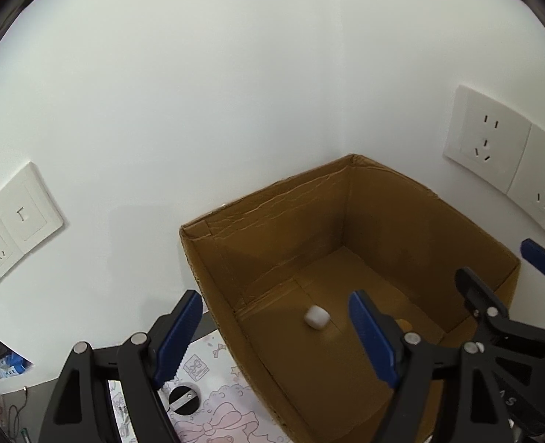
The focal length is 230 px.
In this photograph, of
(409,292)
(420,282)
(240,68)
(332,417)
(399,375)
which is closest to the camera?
(399,375)

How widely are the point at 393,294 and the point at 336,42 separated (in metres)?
0.416

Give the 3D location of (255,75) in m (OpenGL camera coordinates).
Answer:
(-0.020, 0.162, -0.213)

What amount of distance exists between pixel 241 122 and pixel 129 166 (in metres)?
0.133

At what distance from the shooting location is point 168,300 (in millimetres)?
327

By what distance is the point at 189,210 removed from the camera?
0.876ft

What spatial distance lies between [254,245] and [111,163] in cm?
22.0

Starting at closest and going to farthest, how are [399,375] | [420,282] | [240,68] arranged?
[399,375] → [240,68] → [420,282]

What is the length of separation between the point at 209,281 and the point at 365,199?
26.4 cm

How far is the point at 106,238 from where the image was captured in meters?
0.219

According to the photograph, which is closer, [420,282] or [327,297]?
[420,282]

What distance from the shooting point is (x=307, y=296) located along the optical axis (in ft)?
1.239

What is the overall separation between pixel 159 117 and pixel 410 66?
275 millimetres

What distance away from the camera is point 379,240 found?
0.351 m

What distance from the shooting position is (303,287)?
1.285ft

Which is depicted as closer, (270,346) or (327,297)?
(270,346)

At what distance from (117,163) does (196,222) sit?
11.2 cm

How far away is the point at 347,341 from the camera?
0.305m

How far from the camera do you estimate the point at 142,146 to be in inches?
7.67

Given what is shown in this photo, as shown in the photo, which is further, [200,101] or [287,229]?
[287,229]

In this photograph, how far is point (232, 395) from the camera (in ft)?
0.894

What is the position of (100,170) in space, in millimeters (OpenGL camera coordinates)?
(-178, 55, -179)

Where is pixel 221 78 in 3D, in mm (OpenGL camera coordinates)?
(-53, 150, -198)
